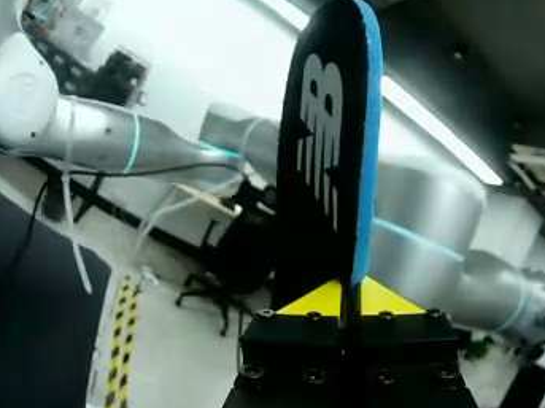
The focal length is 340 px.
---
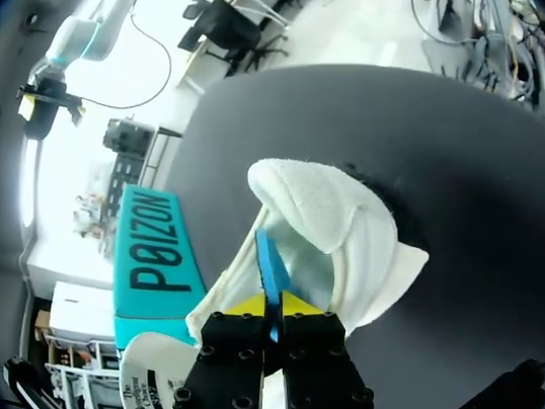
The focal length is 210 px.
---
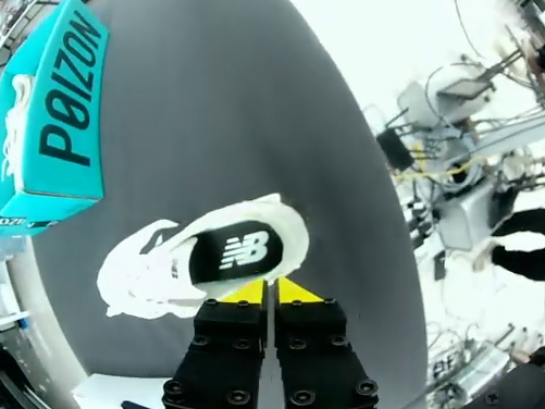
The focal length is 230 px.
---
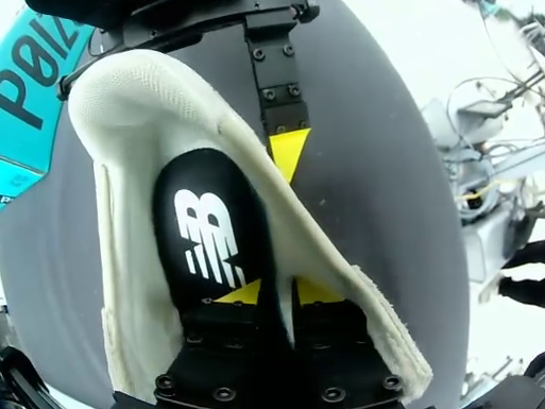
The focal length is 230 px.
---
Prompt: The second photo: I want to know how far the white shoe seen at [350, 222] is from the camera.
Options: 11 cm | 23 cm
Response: 11 cm

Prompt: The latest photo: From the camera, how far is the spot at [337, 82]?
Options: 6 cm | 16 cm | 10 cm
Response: 16 cm

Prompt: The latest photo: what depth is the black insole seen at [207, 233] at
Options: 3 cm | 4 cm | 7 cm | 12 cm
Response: 12 cm

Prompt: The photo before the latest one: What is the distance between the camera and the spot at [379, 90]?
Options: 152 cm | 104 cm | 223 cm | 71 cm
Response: 104 cm

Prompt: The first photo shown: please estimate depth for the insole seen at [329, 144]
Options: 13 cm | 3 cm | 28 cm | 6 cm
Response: 13 cm

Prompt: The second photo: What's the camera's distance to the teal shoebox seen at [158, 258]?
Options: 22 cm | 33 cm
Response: 33 cm

